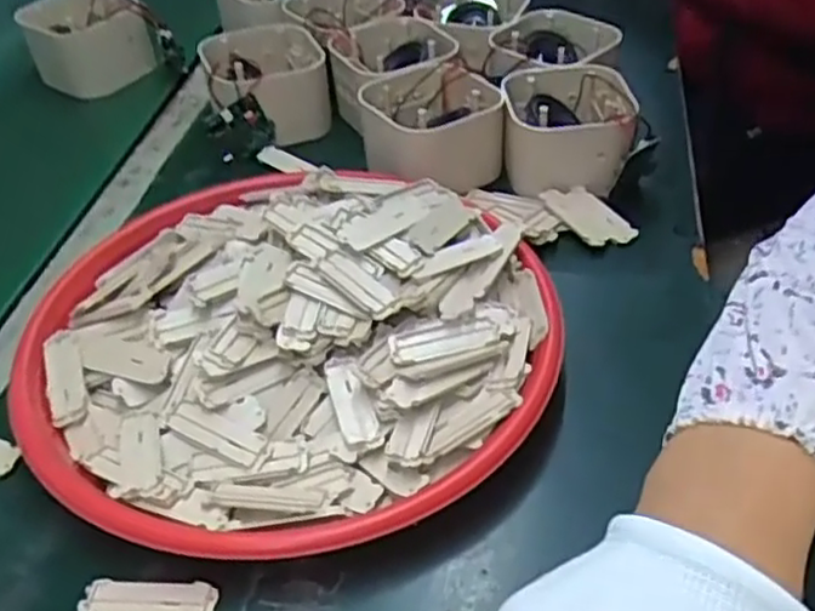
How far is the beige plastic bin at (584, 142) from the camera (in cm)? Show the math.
Endpoints: (505, 129), (637, 129)
Actual span ≈ 9.6 cm
Span in pixels = 637 - 505 = 132 px
Focal length ≈ 820 px
Distance = focal length * actual span / span in pixels = 820 * 9.6 / 132 = 59.6 cm
